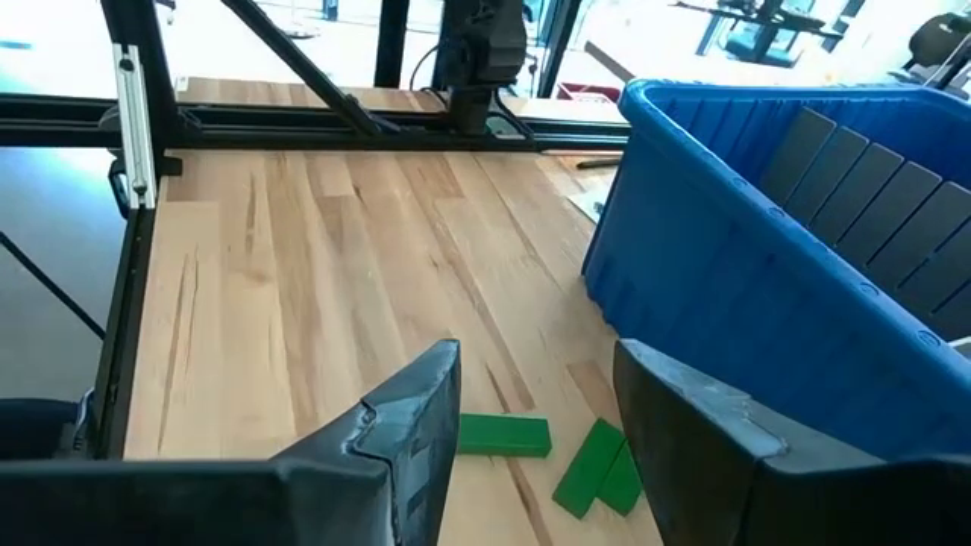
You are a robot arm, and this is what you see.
[request] Is there more horizontal room between the blue bin located at x=716, y=282 and the right edge of the photo than between it and the left edge?
[reply] no
[request] Suppose the left side of the image were blacked out. Would the part of the blue bin located at x=716, y=282 be hidden?
[reply] no
